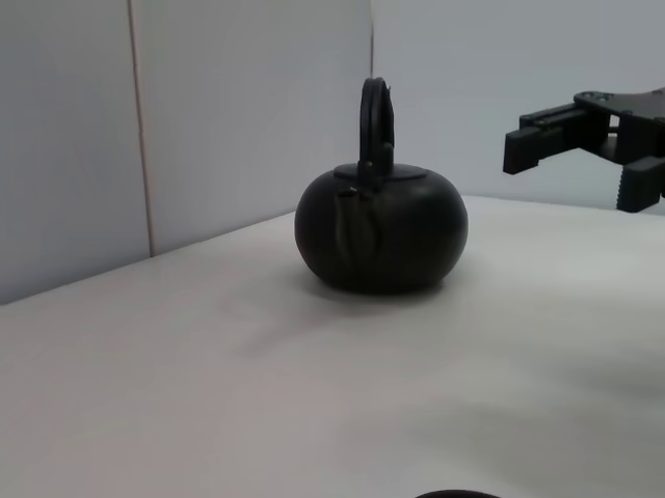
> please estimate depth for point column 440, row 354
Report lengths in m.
0.383 meters
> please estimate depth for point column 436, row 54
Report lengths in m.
0.815 meters
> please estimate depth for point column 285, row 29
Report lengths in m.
0.693 meters
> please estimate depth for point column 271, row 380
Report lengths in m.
0.352 meters
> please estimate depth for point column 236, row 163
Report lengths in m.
0.660 meters
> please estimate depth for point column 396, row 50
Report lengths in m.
0.841 meters
